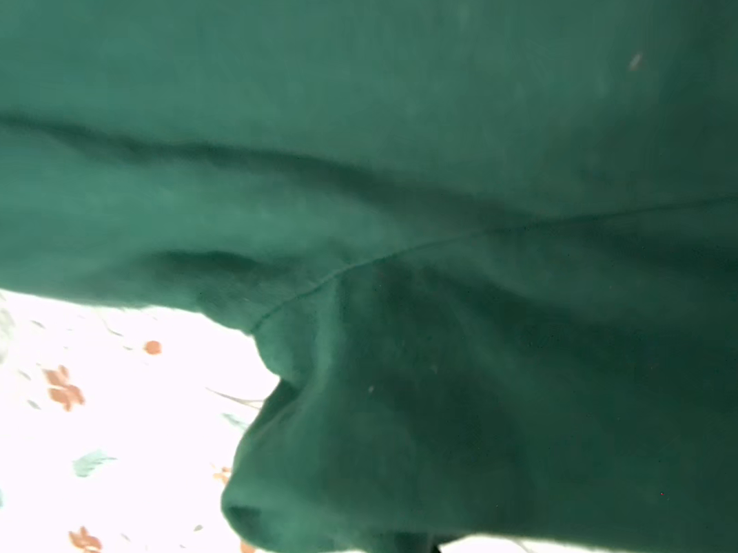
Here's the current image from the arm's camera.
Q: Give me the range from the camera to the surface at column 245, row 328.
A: 13.8 cm
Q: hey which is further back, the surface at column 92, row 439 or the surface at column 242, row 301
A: the surface at column 92, row 439
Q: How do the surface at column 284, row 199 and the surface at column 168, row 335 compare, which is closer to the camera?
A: the surface at column 284, row 199
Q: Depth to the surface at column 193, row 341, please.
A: 15.3 cm
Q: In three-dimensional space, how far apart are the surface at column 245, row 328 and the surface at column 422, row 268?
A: 5.9 cm
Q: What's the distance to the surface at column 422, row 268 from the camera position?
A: 10.8 cm
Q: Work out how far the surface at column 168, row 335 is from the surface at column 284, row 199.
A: 7.2 cm
